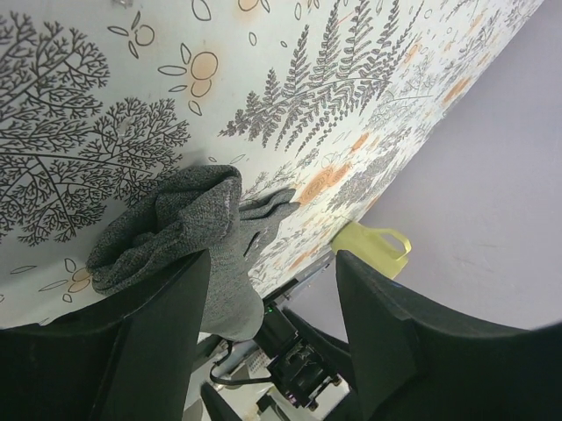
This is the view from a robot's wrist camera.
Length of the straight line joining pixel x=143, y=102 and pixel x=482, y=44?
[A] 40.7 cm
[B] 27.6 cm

[A] 40.7 cm

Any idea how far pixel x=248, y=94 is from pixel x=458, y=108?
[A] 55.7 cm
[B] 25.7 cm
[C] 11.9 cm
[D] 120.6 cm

[A] 55.7 cm

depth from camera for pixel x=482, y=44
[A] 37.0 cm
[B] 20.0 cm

[A] 37.0 cm

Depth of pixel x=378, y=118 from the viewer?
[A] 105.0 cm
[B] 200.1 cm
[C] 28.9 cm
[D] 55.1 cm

[C] 28.9 cm

